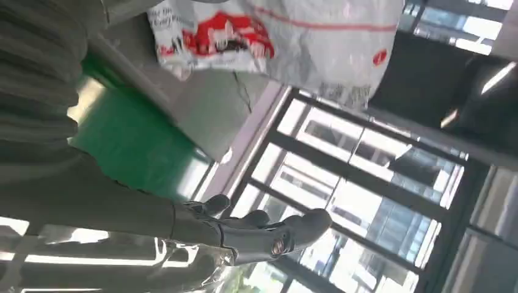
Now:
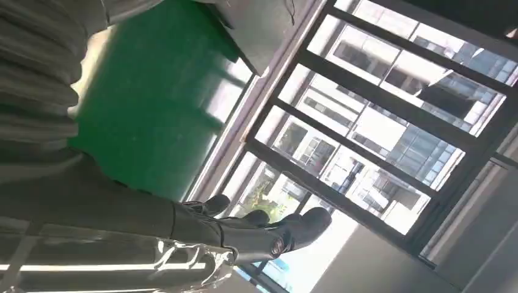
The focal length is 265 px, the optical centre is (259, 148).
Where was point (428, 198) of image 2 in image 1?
[416, 277]
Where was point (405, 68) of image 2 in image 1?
[371, 143]
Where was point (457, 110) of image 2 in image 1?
[426, 178]
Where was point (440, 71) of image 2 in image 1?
[402, 145]
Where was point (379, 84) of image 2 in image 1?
[348, 159]
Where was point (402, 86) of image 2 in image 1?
[372, 158]
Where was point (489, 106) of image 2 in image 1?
[452, 175]
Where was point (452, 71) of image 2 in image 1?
[412, 146]
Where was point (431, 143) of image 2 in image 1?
[408, 213]
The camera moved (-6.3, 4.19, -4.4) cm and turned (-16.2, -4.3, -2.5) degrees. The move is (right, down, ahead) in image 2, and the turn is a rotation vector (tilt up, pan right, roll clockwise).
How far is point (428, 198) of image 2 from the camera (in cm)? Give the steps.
Match in image 1: (416, 277)
Lens distortion: small
With the camera's turn undone = (416, 277) rotated by (16.2, 4.3, 2.5) degrees = (424, 204)
Disparity in y = 204 - 198 = 6 px, too small to triangulate
Estimated depth ≈ 254.9 cm
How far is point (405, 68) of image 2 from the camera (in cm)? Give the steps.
Match in image 1: (371, 143)
Lens distortion: small
With the camera's turn undone = (371, 143) rotated by (16.2, 4.3, 2.5) degrees = (403, 70)
Disparity in x = 403 - 405 = -2 px, too small to triangulate
Estimated depth ≈ 275.0 cm
